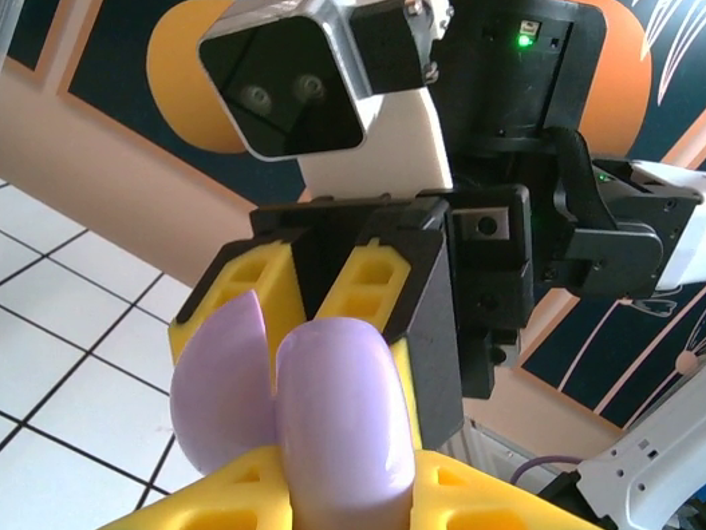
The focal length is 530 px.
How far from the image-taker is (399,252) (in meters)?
0.141

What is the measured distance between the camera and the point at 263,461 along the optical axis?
0.267 ft

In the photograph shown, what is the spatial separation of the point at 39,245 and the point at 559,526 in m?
0.595

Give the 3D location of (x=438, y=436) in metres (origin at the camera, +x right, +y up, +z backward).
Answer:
(0.023, -0.046, -0.138)

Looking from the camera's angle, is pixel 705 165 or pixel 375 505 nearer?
pixel 375 505

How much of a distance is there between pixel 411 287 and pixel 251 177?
22.68 inches

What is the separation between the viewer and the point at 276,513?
0.068 m

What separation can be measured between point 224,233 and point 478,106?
1.743 ft

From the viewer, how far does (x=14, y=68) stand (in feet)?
2.081

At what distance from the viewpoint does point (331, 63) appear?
0.458ft

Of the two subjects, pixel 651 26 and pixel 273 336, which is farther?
pixel 651 26

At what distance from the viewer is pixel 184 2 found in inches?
23.93

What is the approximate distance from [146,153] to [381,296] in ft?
2.018

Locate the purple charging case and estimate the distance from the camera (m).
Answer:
[334, 412], 0.075 m

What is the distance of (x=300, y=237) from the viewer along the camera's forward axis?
0.535 ft

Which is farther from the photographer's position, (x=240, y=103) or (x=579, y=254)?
(x=579, y=254)

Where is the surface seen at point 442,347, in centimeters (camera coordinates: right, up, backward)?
(2.4, -2.2, -13.9)

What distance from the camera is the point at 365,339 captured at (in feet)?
0.279
